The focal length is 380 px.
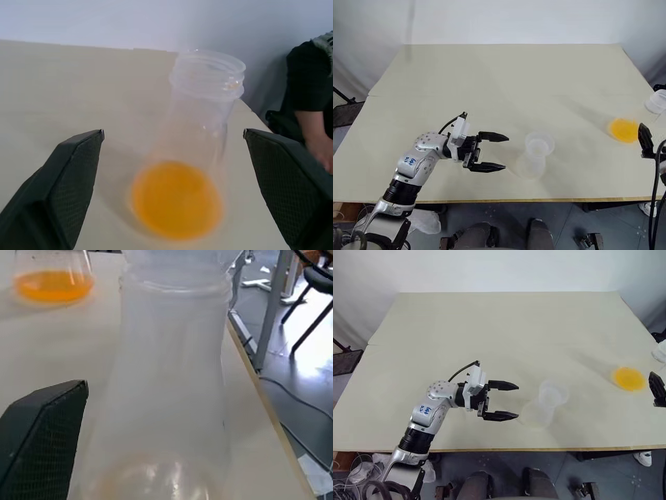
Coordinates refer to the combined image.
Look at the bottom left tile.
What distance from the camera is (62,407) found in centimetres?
8.3

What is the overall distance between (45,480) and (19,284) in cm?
38.8

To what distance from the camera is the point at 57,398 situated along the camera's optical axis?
83 mm

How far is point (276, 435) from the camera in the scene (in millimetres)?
260

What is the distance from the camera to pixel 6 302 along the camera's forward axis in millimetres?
424

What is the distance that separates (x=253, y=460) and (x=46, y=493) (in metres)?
0.182

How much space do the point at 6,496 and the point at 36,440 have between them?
0.012 m

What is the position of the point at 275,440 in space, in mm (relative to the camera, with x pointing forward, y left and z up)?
(256, -74, -45)

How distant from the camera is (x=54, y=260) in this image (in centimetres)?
40.1

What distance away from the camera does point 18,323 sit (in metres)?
0.382

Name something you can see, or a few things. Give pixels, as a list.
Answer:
- bottle [162, 419]

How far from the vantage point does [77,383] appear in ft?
0.317

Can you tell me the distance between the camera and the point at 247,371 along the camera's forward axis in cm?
32.7

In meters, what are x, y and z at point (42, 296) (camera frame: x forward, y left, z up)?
(0.421, 0.133, 0.085)
